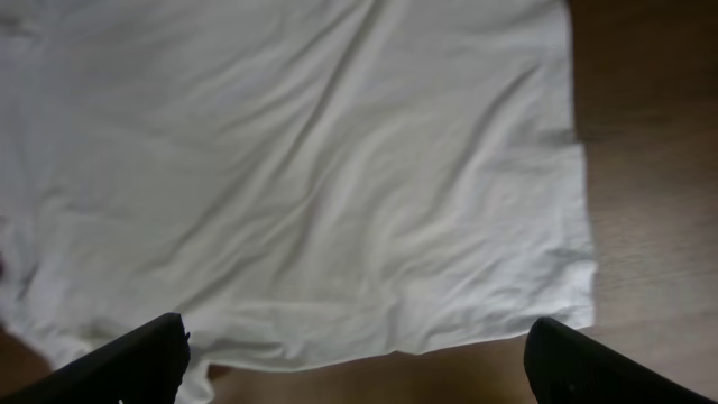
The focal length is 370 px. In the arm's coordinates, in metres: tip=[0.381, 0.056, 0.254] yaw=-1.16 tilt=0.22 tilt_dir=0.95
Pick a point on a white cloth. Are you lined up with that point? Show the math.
White cloth: pixel (293, 163)
Spot straight below the gripper: (388, 173)
Offset right in the picture ≈ -0.093 m
Offset up in the picture ≈ 0.008 m
Picture right, in the arm's axes = (cos(yaw), sin(yaw)) = (cos(-1.16), sin(-1.16)) = (0.399, -0.917)
Picture up, in the arm's axes = (-sin(yaw), cos(yaw)) = (0.917, 0.399)
Move = offset right · picture right + offset up · picture up = -0.093 · (0.399, -0.917) + 0.008 · (0.917, 0.399) = (-0.030, 0.088) m
Goal = tip + move = (0.381, 0.056) + (-0.030, 0.088) = (0.351, 0.144) m
Length of the move = √((-0.030)² + 0.088²) = 0.093 m
Lined up (within 0.02 m)? 0.093 ≥ 0.02, so no
